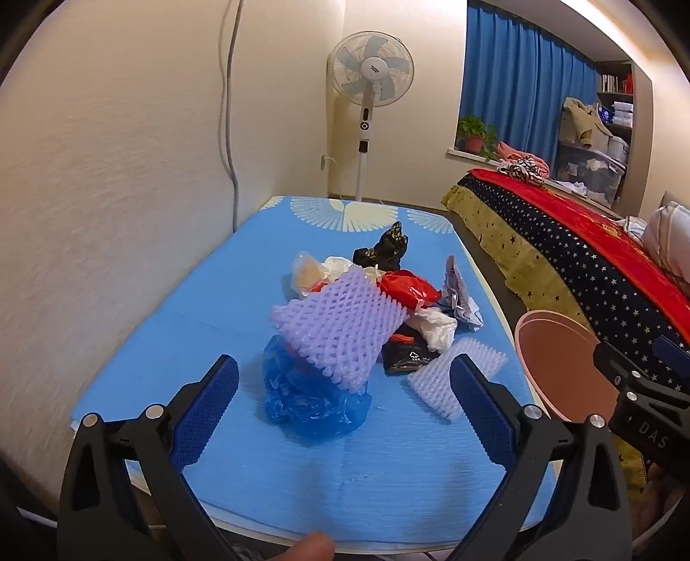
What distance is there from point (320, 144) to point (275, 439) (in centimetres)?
129.1

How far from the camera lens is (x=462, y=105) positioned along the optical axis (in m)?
1.75

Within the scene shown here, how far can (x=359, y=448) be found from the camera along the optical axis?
0.595 feet

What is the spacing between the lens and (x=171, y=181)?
11.00 inches

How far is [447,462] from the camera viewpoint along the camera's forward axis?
0.17 metres

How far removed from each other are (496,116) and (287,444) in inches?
103.40

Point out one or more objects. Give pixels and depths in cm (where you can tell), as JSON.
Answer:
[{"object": "red wrapper", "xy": [408, 287], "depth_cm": 29.1}, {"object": "crumpled blue plastic bag", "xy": [311, 397], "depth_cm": 18.6}, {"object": "purple foam net", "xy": [340, 328]}, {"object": "white foam net", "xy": [436, 377]}, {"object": "blue mat", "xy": [151, 345], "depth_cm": 23.2}, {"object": "black wrapper", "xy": [408, 360], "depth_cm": 25.9}]

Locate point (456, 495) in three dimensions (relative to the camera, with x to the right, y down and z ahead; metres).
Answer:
(0.085, 0.164, 0.142)

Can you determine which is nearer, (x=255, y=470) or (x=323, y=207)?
(x=255, y=470)

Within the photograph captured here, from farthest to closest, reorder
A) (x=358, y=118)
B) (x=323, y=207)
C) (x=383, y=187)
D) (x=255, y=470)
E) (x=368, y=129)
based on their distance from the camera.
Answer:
(x=383, y=187)
(x=358, y=118)
(x=368, y=129)
(x=323, y=207)
(x=255, y=470)

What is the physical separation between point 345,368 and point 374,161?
159.8 cm

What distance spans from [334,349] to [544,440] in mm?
150

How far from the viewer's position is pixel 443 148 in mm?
1459

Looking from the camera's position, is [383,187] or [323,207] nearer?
[323,207]

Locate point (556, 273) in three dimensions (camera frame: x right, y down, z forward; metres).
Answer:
(0.477, -0.020, 0.459)

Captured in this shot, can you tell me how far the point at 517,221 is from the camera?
2.124 ft

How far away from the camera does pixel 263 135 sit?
0.54 m

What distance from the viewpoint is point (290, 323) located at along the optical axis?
184 mm
